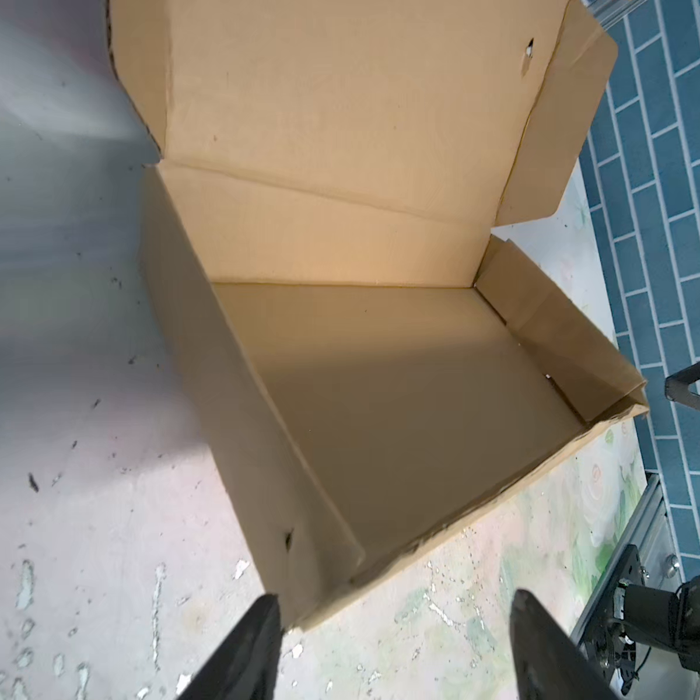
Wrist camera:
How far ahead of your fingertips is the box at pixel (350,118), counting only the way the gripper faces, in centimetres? 15.7 cm
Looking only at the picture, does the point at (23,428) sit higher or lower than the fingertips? higher
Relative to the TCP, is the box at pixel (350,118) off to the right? no
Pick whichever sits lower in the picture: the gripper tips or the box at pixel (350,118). the gripper tips
